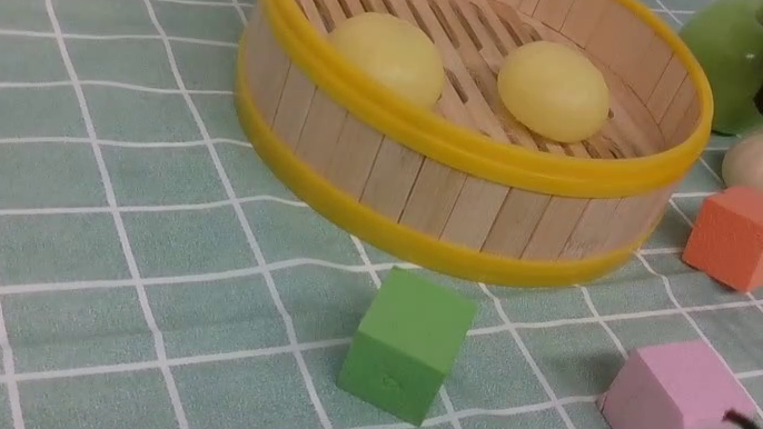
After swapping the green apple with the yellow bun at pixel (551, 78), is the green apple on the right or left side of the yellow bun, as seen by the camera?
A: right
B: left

B

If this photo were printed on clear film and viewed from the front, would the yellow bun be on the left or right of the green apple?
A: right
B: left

B

